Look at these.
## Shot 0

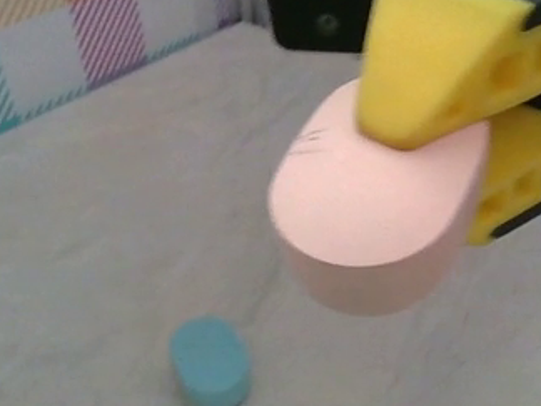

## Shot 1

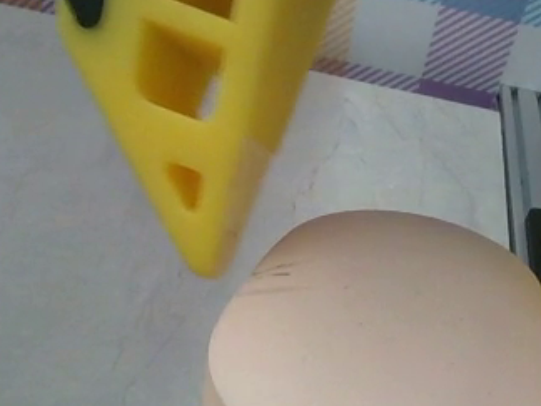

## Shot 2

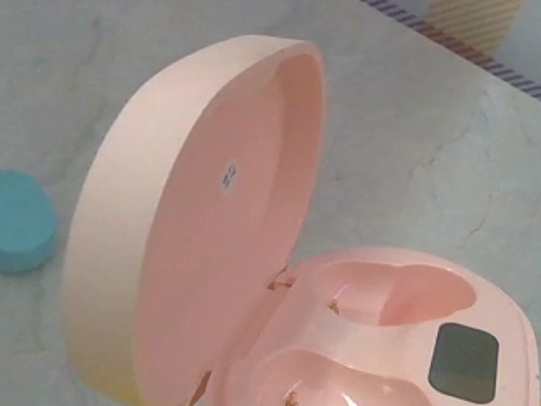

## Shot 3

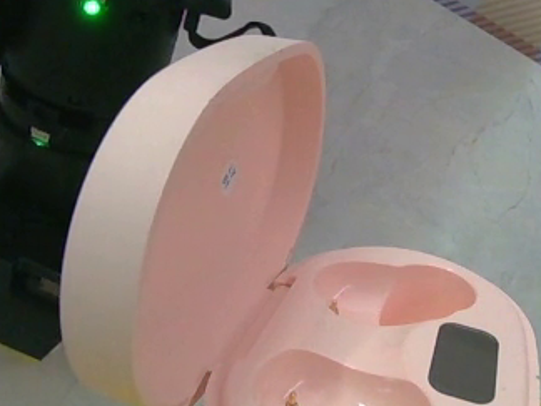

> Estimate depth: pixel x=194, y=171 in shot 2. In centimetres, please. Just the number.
7.0
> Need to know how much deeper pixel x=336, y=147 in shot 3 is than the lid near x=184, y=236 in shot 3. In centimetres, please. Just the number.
42.6
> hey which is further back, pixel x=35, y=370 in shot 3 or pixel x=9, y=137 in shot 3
pixel x=35, y=370 in shot 3
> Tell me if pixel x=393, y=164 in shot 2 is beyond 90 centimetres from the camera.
no
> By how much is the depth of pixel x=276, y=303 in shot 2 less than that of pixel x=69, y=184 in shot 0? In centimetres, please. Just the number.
48.8
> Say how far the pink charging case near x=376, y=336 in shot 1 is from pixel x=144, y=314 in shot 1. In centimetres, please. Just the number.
39.3
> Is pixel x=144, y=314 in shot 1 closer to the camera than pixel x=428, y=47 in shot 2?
yes
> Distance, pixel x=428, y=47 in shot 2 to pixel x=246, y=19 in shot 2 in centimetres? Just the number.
18.9
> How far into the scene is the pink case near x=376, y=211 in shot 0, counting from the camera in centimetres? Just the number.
12.7
